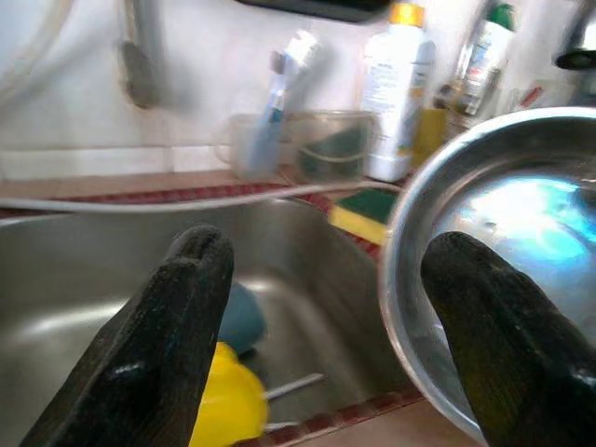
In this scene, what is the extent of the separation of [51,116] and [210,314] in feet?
1.478

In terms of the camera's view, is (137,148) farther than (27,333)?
Yes

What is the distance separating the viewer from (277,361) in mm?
427

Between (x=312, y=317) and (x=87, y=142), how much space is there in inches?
13.67

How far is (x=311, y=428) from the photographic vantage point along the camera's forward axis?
191mm

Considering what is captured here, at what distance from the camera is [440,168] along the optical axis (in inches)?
6.57

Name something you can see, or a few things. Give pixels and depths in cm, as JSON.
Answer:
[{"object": "bowl", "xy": [503, 232], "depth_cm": 18.3}]

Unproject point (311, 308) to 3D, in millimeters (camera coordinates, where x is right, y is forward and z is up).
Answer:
(14, 476, -112)

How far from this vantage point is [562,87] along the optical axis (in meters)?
0.664

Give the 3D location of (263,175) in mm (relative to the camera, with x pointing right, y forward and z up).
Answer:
(-49, 491, 59)

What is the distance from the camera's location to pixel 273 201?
1.536 feet

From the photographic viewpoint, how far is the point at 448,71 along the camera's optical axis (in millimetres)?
606

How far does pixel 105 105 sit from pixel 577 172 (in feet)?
1.509

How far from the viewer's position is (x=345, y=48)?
1.724 ft

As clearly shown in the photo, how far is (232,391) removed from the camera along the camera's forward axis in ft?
1.052

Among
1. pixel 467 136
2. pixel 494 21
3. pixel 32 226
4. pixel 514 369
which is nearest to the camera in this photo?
pixel 514 369

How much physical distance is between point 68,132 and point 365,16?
15.72 inches

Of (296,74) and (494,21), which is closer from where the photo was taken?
(296,74)
